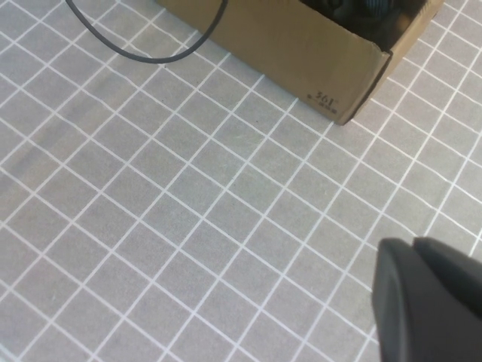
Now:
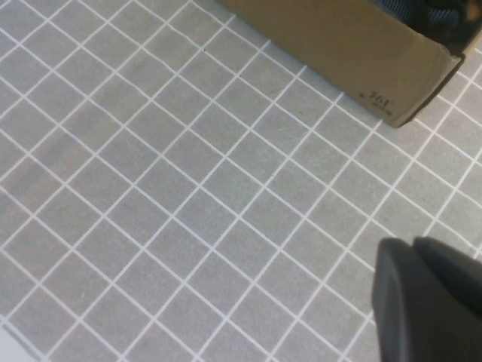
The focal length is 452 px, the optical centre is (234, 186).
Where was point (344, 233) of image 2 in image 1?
[301, 228]
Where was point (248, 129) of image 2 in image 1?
[208, 137]
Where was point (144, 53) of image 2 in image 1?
[108, 71]
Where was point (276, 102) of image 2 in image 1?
[234, 112]
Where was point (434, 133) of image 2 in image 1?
[377, 137]
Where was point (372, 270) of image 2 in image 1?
[327, 261]
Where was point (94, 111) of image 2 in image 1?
[61, 125]
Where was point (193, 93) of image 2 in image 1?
[156, 106]
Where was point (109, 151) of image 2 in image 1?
[76, 161]
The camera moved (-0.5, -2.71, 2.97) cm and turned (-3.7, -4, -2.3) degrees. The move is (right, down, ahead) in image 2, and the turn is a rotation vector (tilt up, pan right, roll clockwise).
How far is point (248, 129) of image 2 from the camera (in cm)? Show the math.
In image 1: (208, 137)
Lens distortion: small
Without the rotation = (208, 137) rotated by (3.7, 4, 2.3) degrees = (242, 107)
Disparity in y = 107 - 129 = -22 px
Pixels from centre = 107 - 186 = -79 px
Depth = (focal length × move down - pixels from centre × move ahead) / disparity = (452 × (-2.71) - (-79) × 2.97) / (-22) = (-1224.92 - (-234.63)) / (-22) = -990.29 / (-22) = 45.0 cm
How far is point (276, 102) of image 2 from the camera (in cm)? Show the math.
In image 1: (234, 112)
Lens distortion: small
Without the rotation = (234, 112) rotated by (3.7, 4, 2.3) degrees = (269, 82)
Disparity in y = 82 - 102 = -20 px
Pixels from centre = 82 - 186 = -104 px
Depth = (focal length × move down - pixels from centre × move ahead) / disparity = (452 × (-2.71) - (-104) × 2.97) / (-20) = (-1224.92 - (-308.88)) / (-20) = -916.04 / (-20) = 45.8 cm
